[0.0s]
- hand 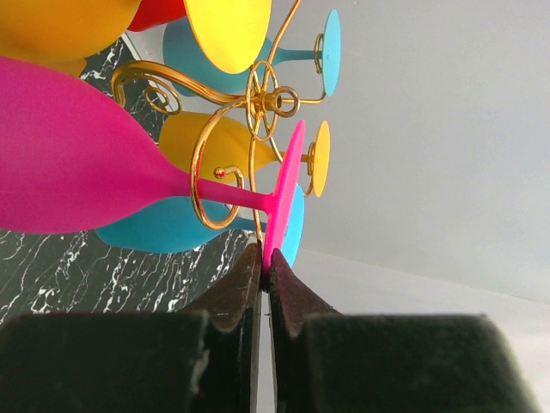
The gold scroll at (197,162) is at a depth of 15 centimetres.
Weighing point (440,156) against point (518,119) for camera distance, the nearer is point (518,119).
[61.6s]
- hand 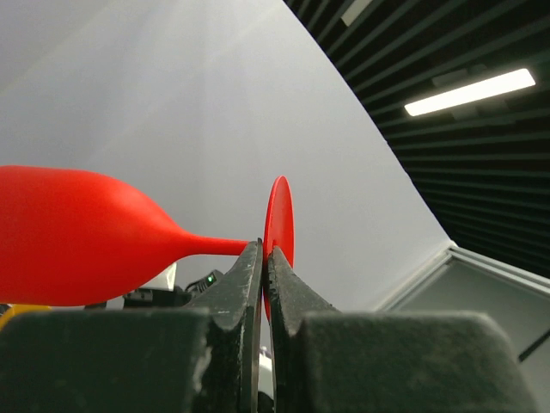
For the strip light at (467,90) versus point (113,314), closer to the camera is point (113,314).
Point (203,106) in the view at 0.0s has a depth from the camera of 63 centimetres.
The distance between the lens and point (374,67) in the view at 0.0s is 47 centimetres.
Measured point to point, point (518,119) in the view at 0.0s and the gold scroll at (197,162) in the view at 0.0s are 50 centimetres apart.
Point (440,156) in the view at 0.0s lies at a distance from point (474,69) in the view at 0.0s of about 17 centimetres.
